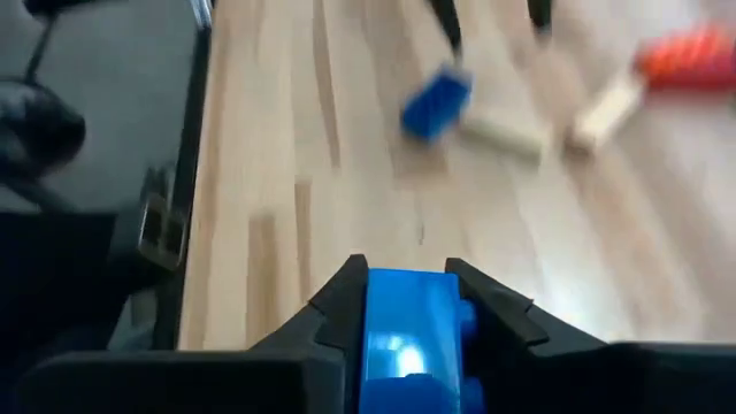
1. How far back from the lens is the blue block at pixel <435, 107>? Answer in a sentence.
I'd say 323 mm.
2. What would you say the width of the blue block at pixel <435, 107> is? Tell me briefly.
Looks like 39 mm.
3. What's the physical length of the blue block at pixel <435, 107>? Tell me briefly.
72 mm end to end.
